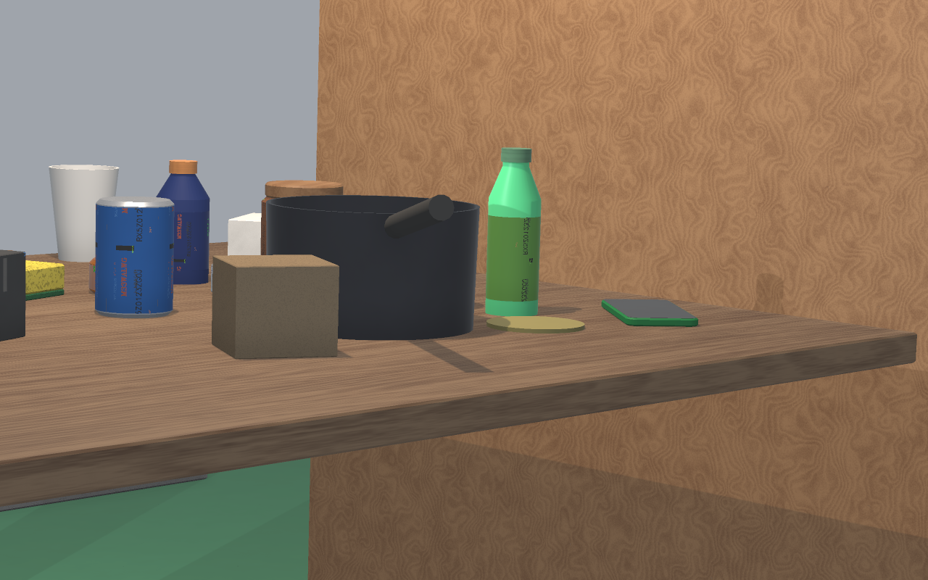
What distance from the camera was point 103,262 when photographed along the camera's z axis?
7.177 feet

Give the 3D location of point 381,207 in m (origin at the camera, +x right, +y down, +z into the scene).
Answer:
(-0.080, -0.080, 2.267)

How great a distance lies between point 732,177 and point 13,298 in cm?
87.8

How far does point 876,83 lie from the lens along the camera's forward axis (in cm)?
241.7

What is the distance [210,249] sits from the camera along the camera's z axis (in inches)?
111.04

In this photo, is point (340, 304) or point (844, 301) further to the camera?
point (844, 301)

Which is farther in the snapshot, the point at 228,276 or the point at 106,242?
the point at 106,242

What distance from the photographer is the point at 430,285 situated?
2098 millimetres

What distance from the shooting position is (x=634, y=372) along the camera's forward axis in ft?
6.385

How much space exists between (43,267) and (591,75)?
0.717 metres

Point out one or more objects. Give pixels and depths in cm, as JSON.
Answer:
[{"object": "bottle", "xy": [188, 222], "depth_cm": 245.4}, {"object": "can", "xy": [134, 257], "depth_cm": 217.7}]

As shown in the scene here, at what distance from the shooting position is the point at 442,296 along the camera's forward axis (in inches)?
83.03

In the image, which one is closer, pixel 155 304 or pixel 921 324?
pixel 155 304

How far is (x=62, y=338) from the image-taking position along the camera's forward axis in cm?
204.7

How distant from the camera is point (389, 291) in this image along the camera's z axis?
2083mm

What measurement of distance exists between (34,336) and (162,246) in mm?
184

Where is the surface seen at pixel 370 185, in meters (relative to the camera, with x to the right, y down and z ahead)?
(-0.119, -0.133, 2.961)

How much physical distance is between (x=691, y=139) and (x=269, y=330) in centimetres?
78.5
